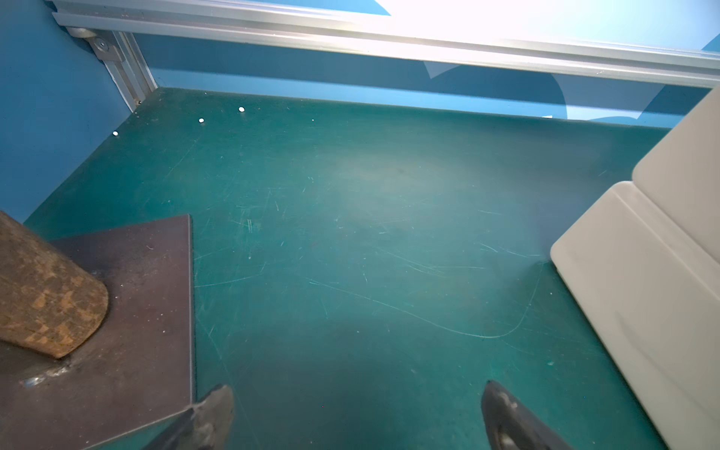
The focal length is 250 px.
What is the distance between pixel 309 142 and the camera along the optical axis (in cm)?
29.3

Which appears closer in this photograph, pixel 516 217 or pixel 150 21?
pixel 516 217

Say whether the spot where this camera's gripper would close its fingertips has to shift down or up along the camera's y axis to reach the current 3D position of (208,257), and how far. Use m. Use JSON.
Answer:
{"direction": "up", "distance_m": 0.041}

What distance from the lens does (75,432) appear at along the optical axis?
0.12 m

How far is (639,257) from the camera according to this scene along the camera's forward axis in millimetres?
151

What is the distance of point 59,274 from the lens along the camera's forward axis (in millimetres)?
130

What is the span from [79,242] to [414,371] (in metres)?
0.26

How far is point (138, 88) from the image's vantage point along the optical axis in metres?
0.33

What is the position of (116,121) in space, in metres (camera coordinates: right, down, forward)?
(-0.300, -0.145, 0.317)

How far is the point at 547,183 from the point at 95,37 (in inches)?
21.04

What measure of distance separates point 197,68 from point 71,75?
0.427ft

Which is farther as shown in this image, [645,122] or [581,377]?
[645,122]

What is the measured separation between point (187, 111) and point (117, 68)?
109 mm

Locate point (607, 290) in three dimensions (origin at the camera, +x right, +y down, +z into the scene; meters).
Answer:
(0.169, 0.029, 0.168)

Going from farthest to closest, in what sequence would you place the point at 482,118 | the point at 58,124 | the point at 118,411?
the point at 482,118 > the point at 58,124 > the point at 118,411

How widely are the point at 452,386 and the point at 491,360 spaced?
33 millimetres

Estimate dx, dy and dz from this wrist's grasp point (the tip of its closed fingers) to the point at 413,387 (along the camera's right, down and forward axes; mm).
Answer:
(34, 29, 54)

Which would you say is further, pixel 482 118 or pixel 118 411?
pixel 482 118

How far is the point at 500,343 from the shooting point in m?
0.17

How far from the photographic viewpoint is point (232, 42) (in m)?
0.31

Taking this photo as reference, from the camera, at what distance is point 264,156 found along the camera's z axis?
27.0 cm

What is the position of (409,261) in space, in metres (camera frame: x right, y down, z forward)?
(0.044, 0.013, 0.204)

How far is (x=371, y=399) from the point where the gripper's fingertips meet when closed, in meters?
0.06

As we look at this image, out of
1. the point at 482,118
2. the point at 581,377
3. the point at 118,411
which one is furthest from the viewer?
the point at 482,118

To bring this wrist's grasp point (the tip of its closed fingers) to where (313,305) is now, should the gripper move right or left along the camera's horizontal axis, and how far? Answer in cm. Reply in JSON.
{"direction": "left", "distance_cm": 2.9}

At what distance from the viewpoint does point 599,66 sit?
318 millimetres

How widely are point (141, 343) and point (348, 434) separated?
0.13 meters
